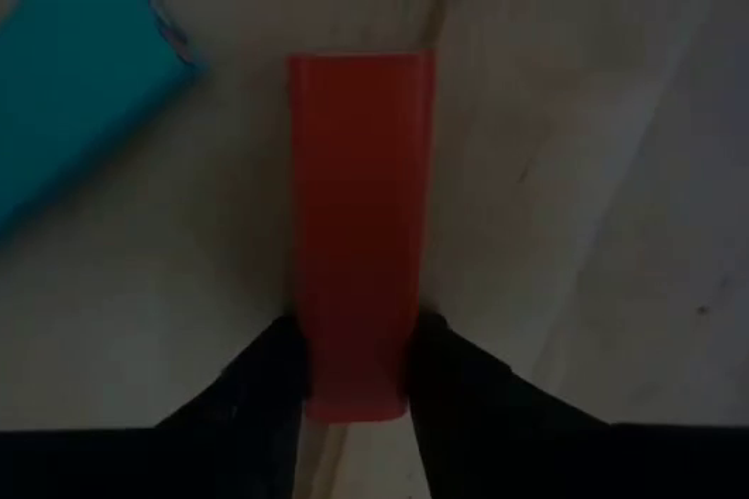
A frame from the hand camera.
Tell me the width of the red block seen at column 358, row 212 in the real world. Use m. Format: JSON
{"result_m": 0.024}
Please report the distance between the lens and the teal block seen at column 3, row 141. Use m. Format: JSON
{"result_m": 0.069}
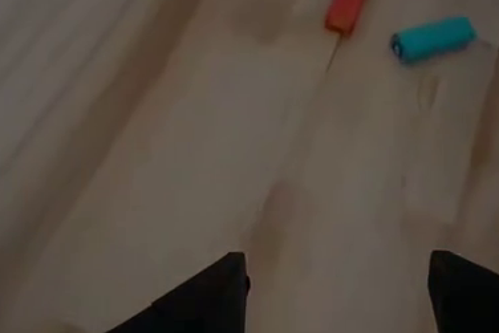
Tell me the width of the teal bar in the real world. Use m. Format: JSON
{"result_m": 0.028}
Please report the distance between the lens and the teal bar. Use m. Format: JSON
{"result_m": 0.363}
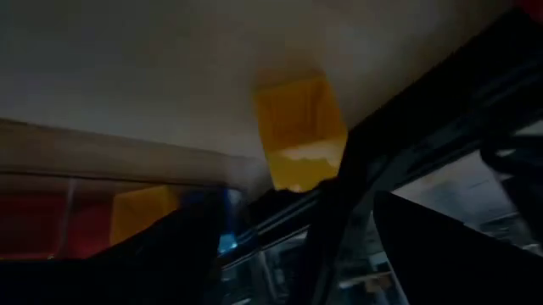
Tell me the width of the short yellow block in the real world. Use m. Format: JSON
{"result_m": 0.032}
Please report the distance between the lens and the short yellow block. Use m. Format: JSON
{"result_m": 0.106}
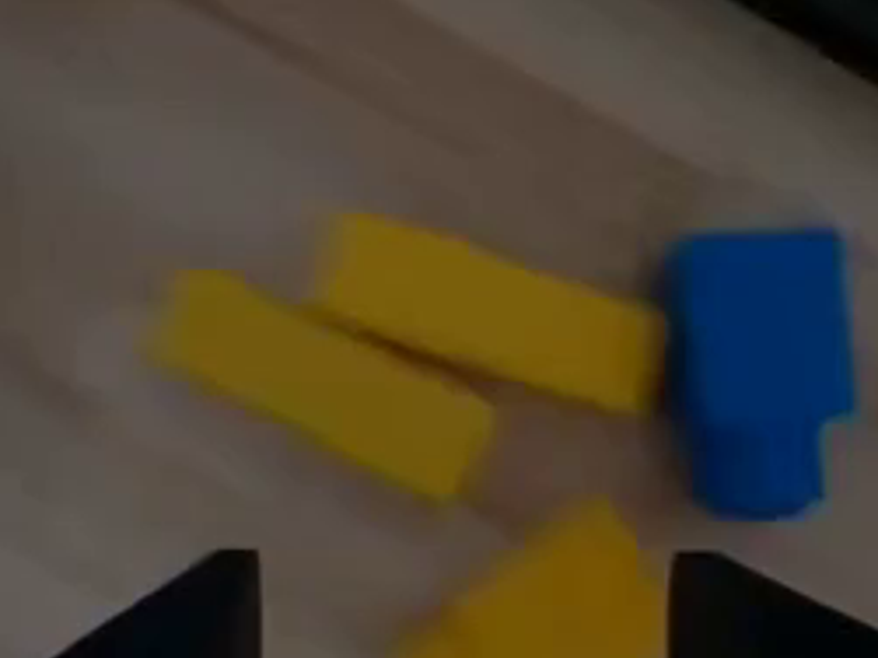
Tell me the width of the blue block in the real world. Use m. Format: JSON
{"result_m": 0.036}
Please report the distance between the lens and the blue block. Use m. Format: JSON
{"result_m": 0.226}
